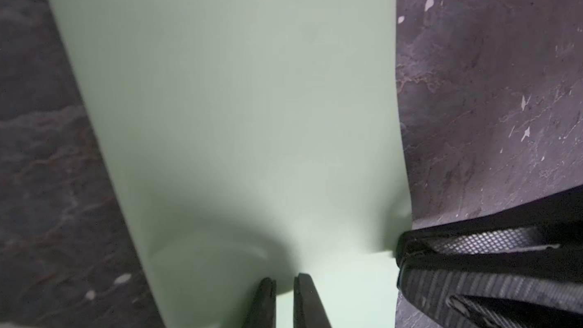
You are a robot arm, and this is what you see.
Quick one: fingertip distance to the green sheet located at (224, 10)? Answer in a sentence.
The gap from the gripper tips to the green sheet located at (224, 10) is around 85 millimeters.
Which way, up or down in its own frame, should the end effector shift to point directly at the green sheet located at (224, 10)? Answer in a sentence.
For pointing at the green sheet located at (224, 10), the required vertical shift in the gripper's own frame is up.
